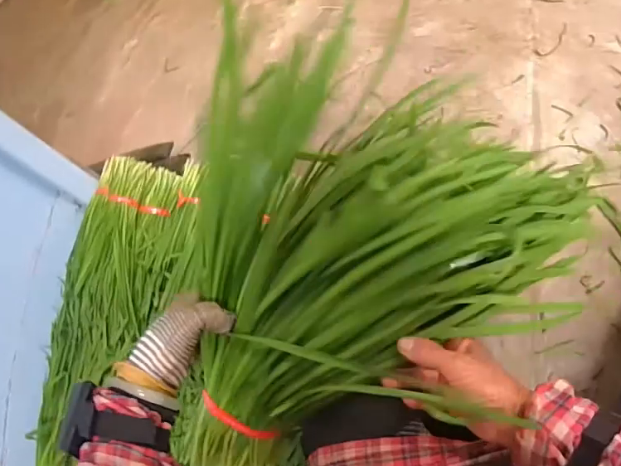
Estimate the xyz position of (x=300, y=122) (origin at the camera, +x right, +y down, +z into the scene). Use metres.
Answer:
(-0.011, -0.097, 0.446)

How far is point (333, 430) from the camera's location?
1.542 ft

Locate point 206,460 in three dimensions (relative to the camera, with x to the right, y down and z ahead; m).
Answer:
(-0.120, 0.232, 0.492)

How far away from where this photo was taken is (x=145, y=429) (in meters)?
0.38

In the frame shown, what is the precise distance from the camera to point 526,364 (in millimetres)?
777

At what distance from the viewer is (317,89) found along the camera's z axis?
448 mm

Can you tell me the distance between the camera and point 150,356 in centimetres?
40.9

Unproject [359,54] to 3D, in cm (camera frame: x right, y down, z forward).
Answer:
(10.9, -46.0, 125.9)

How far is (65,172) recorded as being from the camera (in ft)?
3.49

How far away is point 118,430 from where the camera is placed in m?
0.38

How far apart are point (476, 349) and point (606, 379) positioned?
490mm

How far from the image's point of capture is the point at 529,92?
990 millimetres

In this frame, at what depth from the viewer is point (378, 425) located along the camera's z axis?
0.44 m
